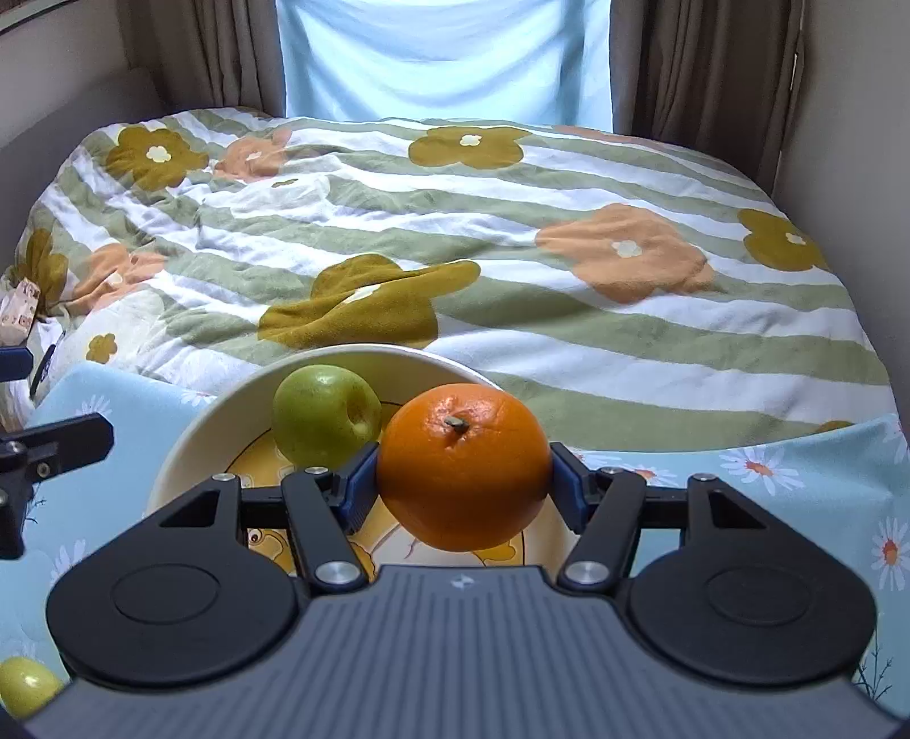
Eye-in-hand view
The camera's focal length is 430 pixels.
Grasp planning: width of the small orange, in millimetres?
Answer: 50
Figure out whether the small orange or the bowl near (235, 424) is nearer the camera.
Answer: small orange
